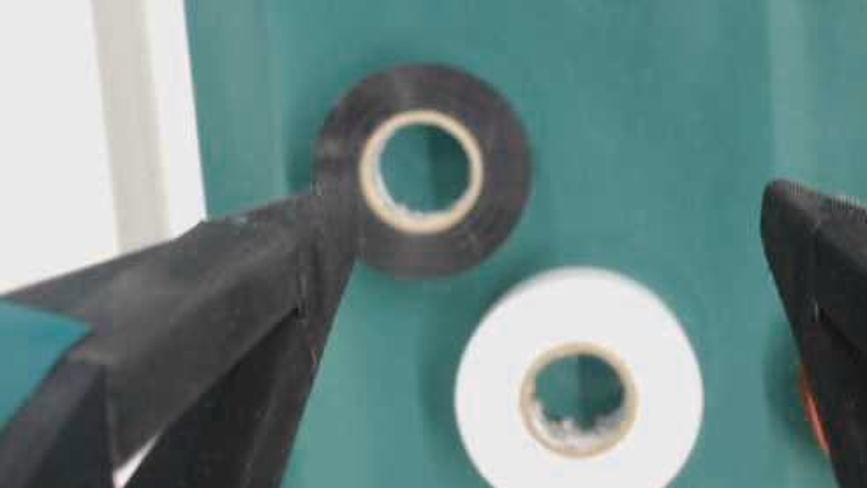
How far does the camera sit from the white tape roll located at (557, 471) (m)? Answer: 0.352
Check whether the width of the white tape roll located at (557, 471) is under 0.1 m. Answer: Yes.
